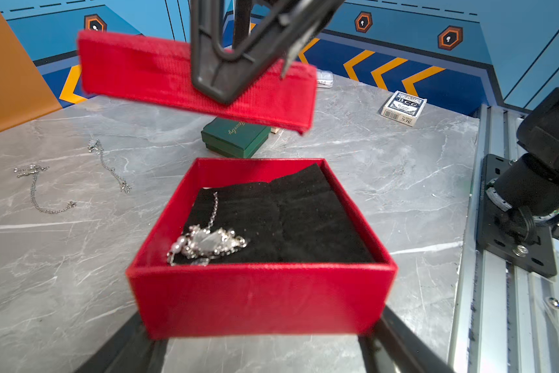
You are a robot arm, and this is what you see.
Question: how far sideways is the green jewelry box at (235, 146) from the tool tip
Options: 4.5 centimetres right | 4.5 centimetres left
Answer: 4.5 centimetres left

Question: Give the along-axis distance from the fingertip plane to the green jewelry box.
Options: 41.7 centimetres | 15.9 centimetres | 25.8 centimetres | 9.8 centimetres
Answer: 25.8 centimetres

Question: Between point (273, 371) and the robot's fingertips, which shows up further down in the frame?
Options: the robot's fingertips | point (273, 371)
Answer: point (273, 371)

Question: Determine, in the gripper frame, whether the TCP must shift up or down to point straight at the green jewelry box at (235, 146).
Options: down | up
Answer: down

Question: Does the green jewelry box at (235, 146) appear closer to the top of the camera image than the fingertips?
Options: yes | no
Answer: yes

